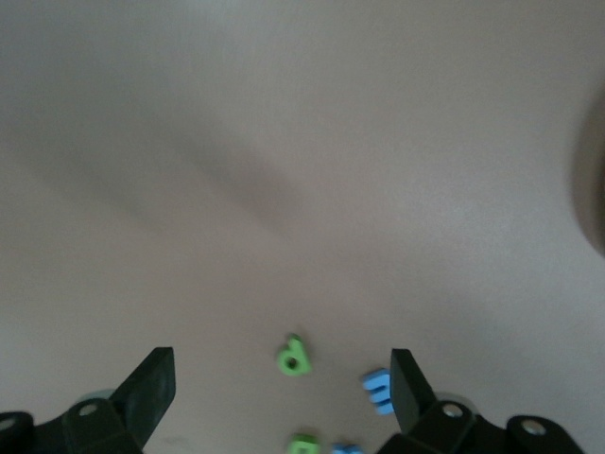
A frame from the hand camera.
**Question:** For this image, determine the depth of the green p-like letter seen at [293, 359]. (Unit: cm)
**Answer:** around 31.5 cm

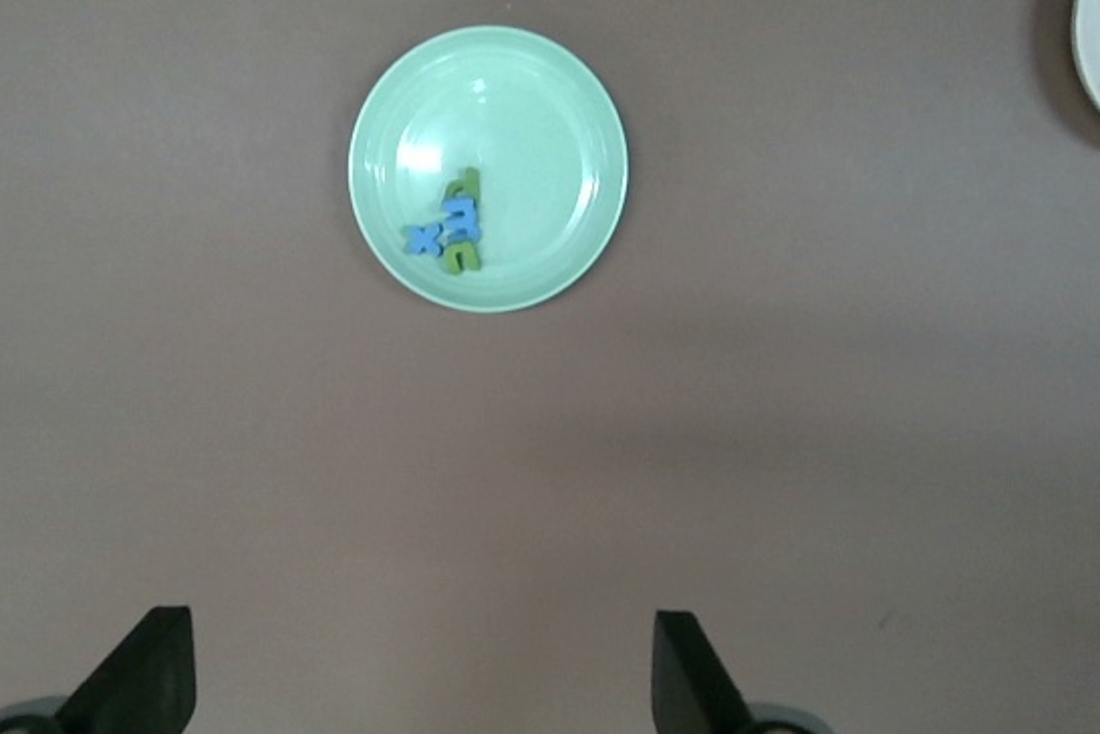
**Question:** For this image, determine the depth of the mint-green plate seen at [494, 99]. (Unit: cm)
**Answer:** around 56.8 cm

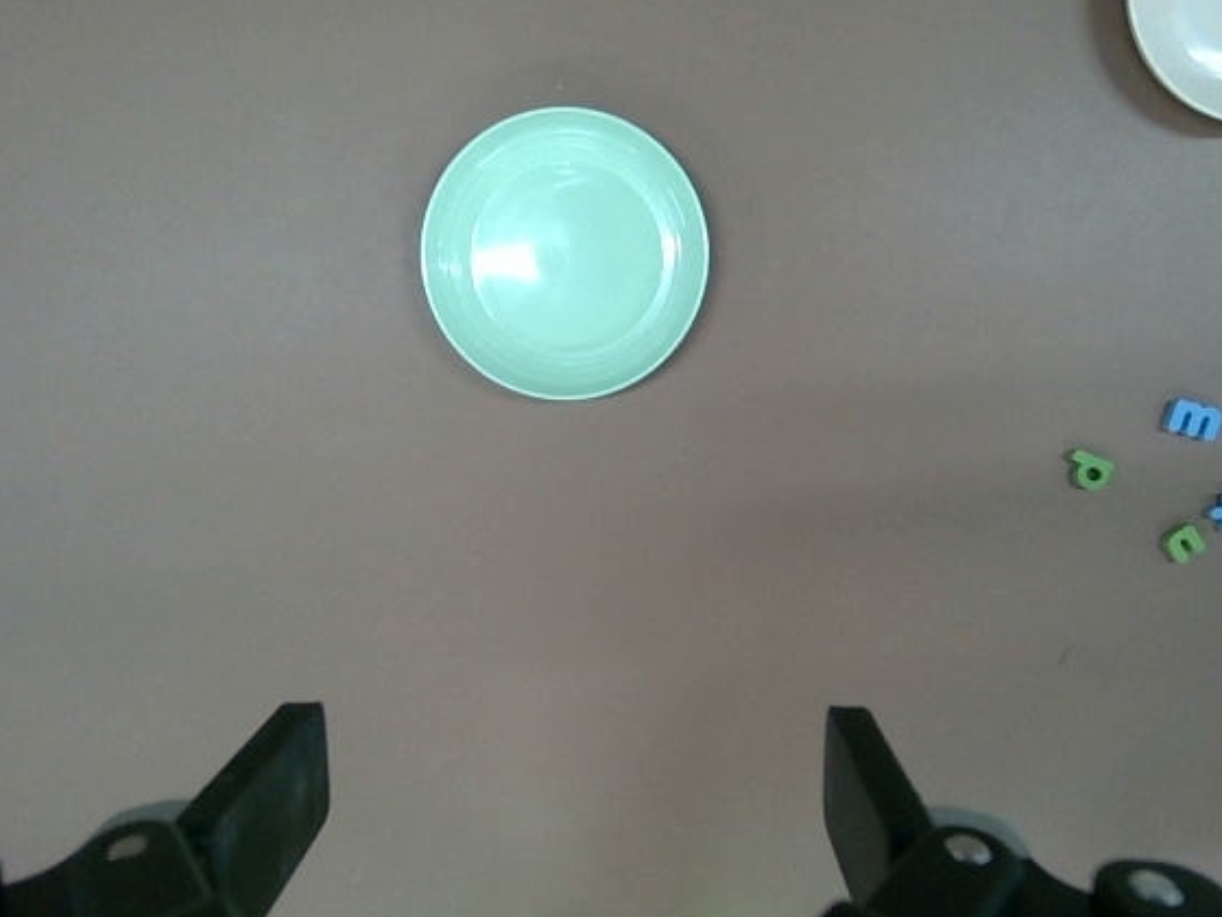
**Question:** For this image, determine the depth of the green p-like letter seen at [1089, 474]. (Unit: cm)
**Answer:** around 63.3 cm

